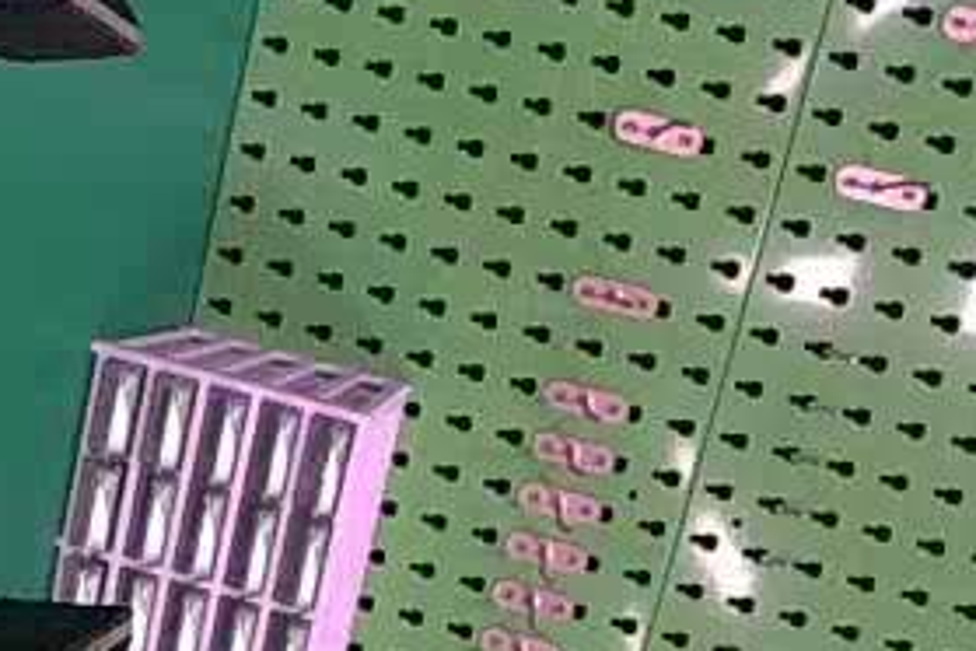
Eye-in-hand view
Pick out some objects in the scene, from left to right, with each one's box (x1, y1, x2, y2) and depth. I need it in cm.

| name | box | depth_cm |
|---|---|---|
| pink pegboard hook | [493, 578, 577, 620] | 72.2 |
| pink pegboard hook | [507, 532, 591, 581] | 71.4 |
| pink pegboard hook | [518, 483, 609, 532] | 70.8 |
| pink pegboard hook | [532, 430, 619, 476] | 70.3 |
| pink pegboard hook | [542, 382, 630, 424] | 69.8 |
| pink pegboard hook | [570, 276, 668, 322] | 68.7 |
| pink pegboard hook | [612, 108, 703, 158] | 66.9 |
| pink pegboard hook | [836, 164, 931, 214] | 66.2 |

